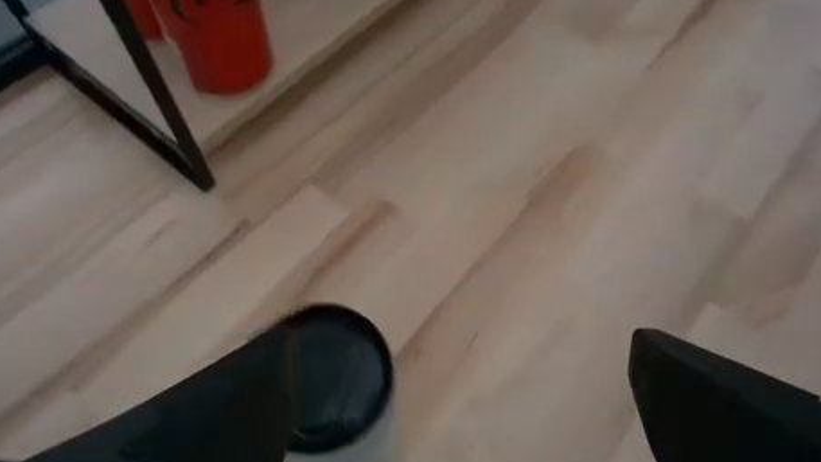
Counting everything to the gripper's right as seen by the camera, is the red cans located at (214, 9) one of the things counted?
no
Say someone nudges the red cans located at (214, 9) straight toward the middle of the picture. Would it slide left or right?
right
